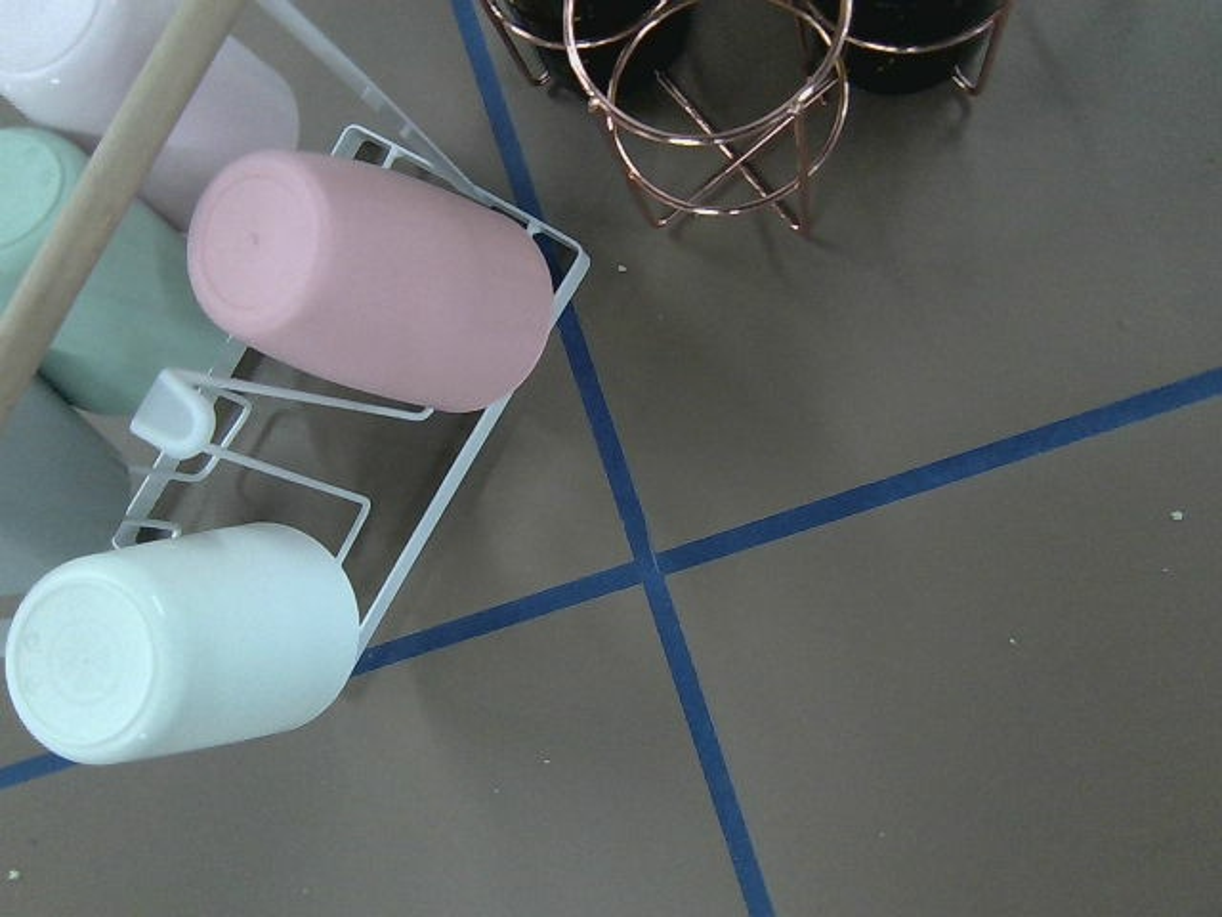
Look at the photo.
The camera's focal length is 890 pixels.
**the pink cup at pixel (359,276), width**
It's about 6.7 cm across.

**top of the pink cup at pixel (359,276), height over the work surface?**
Its top is 15.9 cm up.

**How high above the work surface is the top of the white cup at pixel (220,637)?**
It reaches 16.3 cm.

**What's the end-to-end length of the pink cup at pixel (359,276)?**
It's about 12.0 cm long.

